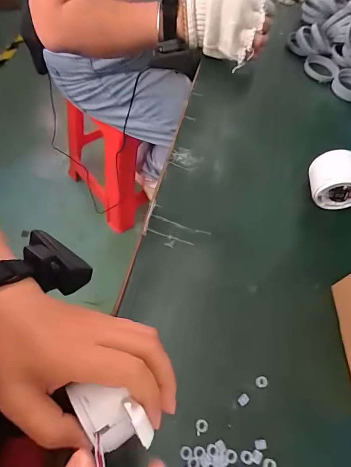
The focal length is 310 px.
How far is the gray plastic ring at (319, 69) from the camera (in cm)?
54.9
